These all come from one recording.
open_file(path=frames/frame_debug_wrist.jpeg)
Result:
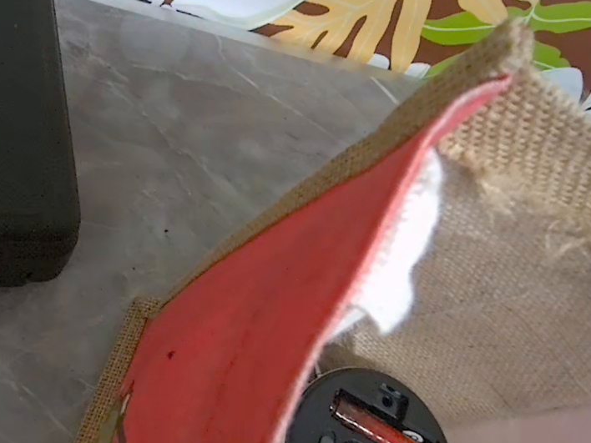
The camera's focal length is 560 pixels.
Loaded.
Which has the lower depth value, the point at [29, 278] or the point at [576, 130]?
point at [576, 130]
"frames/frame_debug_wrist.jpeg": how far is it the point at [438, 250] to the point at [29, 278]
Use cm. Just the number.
21.3
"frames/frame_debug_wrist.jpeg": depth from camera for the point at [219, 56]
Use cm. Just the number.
46.7
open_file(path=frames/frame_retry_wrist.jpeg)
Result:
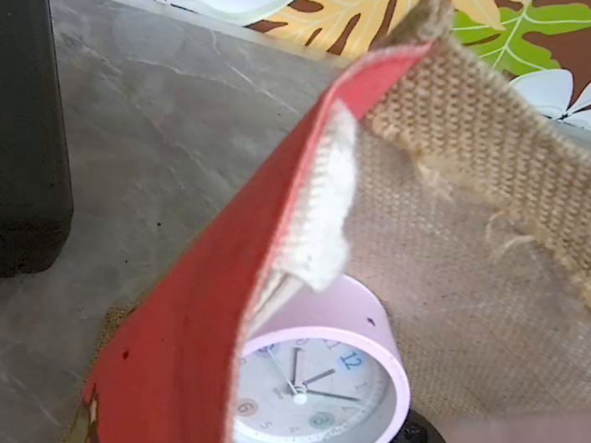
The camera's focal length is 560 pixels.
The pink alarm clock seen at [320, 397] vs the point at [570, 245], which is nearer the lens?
point at [570, 245]
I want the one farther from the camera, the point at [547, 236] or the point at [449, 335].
point at [449, 335]
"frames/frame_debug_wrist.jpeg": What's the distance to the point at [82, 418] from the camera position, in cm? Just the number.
28.3
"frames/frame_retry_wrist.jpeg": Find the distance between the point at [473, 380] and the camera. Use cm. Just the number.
26.2
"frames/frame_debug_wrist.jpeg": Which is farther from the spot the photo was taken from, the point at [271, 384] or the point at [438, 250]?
point at [438, 250]
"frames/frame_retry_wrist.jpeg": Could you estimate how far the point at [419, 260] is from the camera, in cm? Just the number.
20.0
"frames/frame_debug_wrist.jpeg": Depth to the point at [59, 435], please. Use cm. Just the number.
27.2
